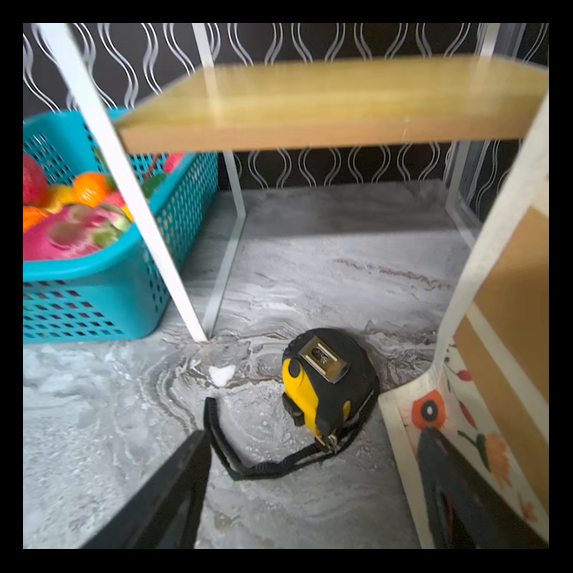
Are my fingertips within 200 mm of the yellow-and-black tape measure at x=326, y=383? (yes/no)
yes

